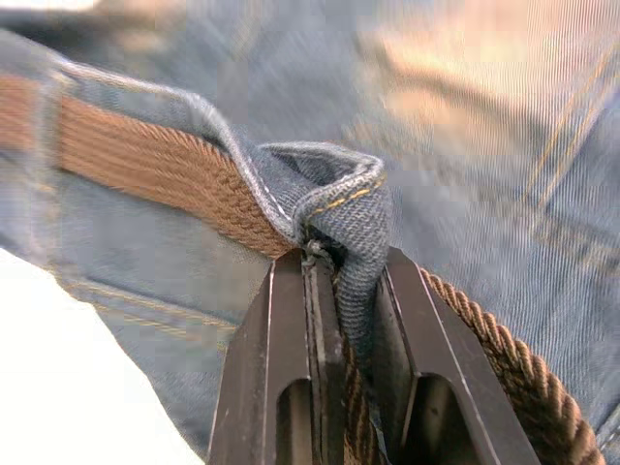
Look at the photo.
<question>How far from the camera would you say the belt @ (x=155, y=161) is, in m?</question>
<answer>Depth: 0.122 meters.</answer>
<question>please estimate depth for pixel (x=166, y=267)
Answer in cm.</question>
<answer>Roughly 12.4 centimeters.</answer>
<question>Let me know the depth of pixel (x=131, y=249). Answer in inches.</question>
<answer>Its depth is about 5.1 inches.</answer>
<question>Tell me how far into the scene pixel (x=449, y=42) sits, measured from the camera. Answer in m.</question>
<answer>That's 0.172 meters.</answer>
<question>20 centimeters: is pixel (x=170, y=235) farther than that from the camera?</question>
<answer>nope</answer>
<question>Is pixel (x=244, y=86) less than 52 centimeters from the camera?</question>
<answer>yep</answer>
